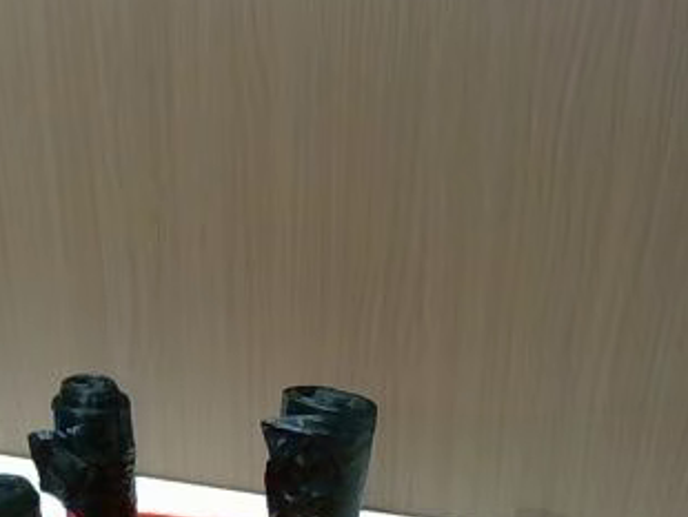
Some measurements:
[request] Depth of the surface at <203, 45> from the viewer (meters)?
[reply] 0.574 meters
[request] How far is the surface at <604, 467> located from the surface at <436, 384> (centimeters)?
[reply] 12.3 centimeters
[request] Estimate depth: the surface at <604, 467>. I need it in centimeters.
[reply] 59.0 centimeters
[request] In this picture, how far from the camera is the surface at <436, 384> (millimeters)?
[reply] 599 millimeters
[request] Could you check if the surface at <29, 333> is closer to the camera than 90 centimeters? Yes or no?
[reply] Yes
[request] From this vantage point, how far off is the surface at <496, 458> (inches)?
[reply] 23.8 inches
